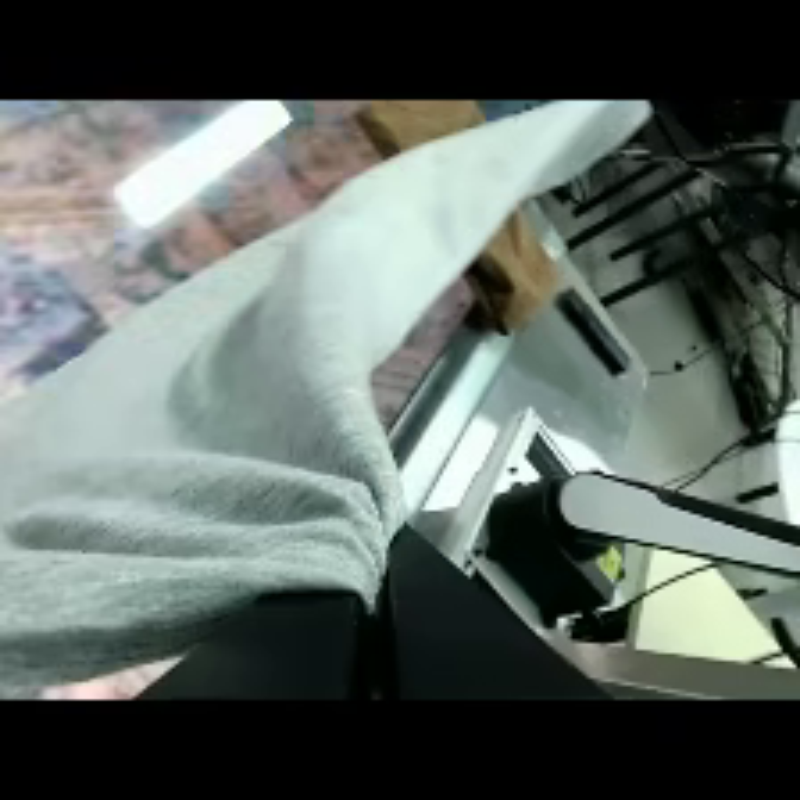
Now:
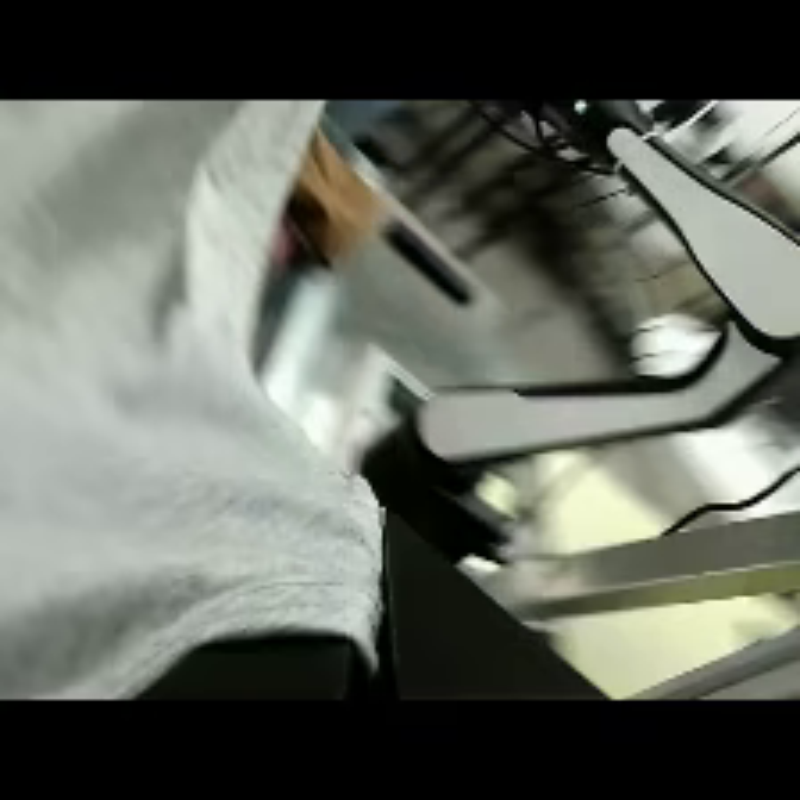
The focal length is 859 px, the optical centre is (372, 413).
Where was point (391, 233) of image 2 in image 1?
[562, 301]
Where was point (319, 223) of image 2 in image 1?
[505, 295]
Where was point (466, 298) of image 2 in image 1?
[620, 368]
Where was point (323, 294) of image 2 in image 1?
[495, 356]
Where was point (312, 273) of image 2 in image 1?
[488, 336]
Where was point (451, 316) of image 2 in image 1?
[605, 383]
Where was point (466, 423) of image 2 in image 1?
[606, 512]
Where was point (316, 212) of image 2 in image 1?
[503, 286]
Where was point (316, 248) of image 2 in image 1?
[496, 313]
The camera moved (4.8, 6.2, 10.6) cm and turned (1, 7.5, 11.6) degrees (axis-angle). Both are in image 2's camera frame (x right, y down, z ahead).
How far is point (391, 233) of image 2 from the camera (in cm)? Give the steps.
Same point in image 1: (562, 301)
Lens distortion: small
With the camera's turn undone = (562, 301) rotated by (-1, -7.5, -11.6) degrees = (423, 294)
Disparity in y = 294 - 233 = 61 px
Pixels from centre = 294 - 413 = -119 px
Depth = (focal length * move down - pixels from centre * move ahead) / disparity = (859 * 6.2 - (-119) * 10.6) / 61 = (5325.8 - (-1261.4)) / 61 = 6587.2 / 61 = 108.0 cm
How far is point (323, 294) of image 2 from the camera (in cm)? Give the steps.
Same point in image 1: (495, 356)
Lens distortion: small
With the camera's turn undone = (495, 356) rotated by (-1, -7.5, -11.6) degrees = (370, 359)
Disparity in y = 359 - 294 = 65 px
Pixels from centre = 359 - 413 = -54 px
Depth = (focal length * move down - pixels from centre * move ahead) / disparity = (859 * 6.2 - (-54) * 10.6) / 65 = (5325.8 - (-572.4)) / 65 = 5898.2 / 65 = 90.7 cm
